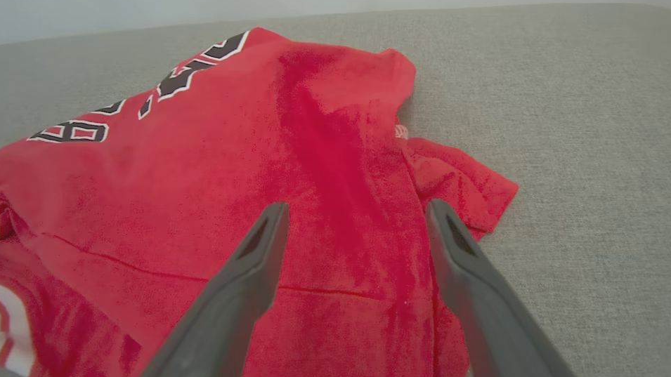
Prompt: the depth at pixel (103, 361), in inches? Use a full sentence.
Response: The estimated depth of pixel (103, 361) from the camera is 6.3 in.

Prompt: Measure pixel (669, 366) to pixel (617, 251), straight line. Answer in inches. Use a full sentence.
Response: The vector from pixel (669, 366) to pixel (617, 251) has a length of 2.3 in.

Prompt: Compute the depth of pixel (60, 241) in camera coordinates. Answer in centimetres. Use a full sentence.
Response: The distance between the lens and pixel (60, 241) is 16.9 cm.

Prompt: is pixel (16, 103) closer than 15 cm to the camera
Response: no

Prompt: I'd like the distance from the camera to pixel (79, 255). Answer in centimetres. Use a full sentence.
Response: The camera sees pixel (79, 255) at a depth of 16.5 cm.

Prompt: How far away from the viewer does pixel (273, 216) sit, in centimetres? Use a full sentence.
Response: Looking through the camera, pixel (273, 216) is about 10.6 cm away.

